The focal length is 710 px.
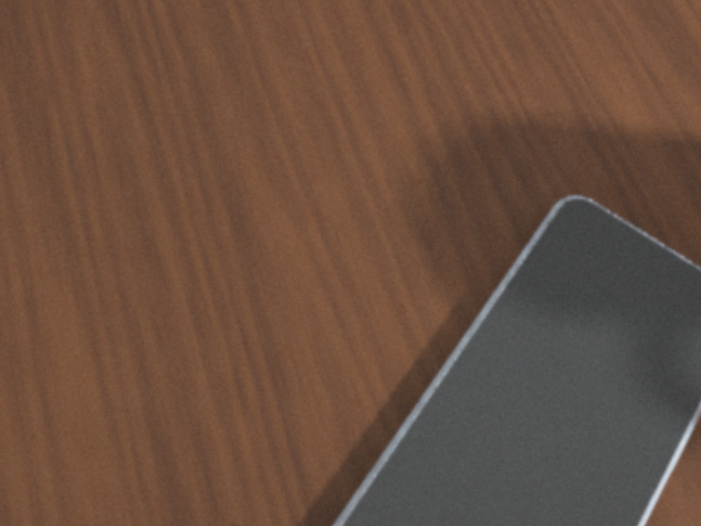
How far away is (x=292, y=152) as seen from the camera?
251 mm

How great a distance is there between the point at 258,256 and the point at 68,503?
9.0cm

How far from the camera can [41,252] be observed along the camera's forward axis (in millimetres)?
233

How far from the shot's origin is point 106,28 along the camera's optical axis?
270 millimetres

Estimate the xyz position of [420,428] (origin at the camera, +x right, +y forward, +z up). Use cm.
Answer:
(2.1, 20.5, -4.8)

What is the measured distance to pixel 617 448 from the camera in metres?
0.203

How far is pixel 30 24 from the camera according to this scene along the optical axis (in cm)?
27.0

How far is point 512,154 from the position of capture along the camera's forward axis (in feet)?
0.831

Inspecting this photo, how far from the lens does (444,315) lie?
0.228 metres

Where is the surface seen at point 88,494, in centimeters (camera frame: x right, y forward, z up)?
(-7.3, 20.4, -6.5)

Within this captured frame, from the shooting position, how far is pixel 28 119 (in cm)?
25.3
